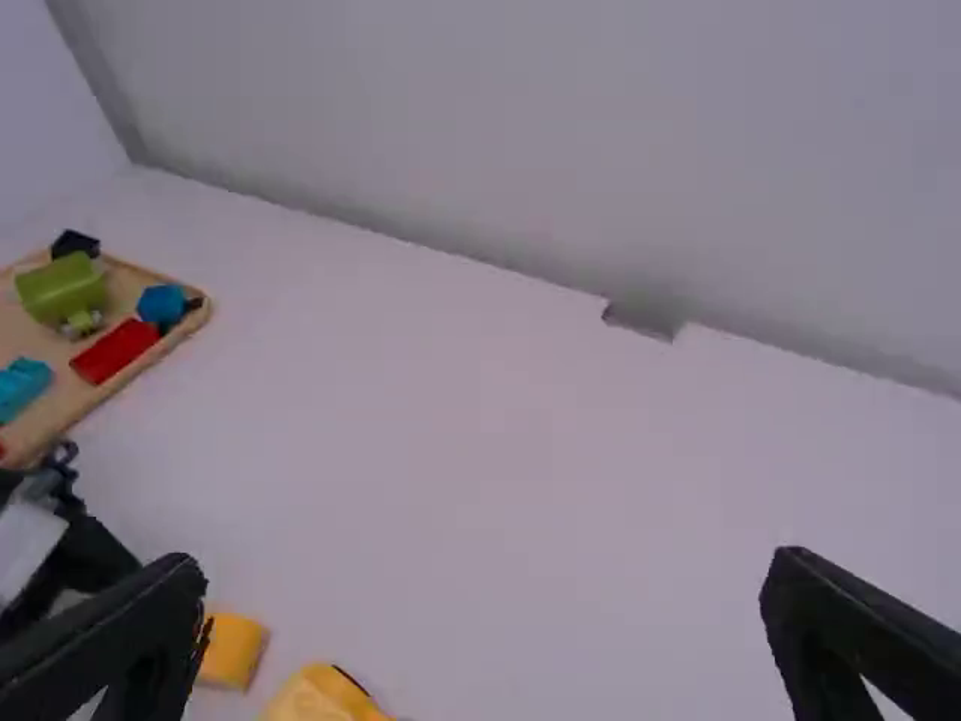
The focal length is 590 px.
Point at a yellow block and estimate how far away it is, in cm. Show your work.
Position in the image: (237, 639)
Endpoints: (210, 647), (260, 656)
Size in the image = sqrt((260 - 210)^2 + (656 - 647)^2) = 51 px
Actual size ≈ 2.7 cm
Depth = focal length * actual size / size in the image = 590 * 2.7 / 51 = 31.2 cm
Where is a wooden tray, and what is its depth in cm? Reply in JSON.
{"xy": [68, 398], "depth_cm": 48.1}
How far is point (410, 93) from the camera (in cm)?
52.6
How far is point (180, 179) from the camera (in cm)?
77.1
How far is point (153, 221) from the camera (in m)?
0.692
